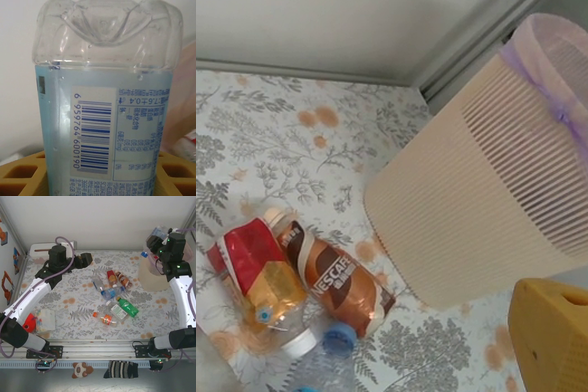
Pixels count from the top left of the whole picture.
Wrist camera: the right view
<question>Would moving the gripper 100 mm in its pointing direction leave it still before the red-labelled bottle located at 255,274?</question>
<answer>Yes.</answer>
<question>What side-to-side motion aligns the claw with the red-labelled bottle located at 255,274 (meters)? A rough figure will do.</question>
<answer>left by 0.07</answer>
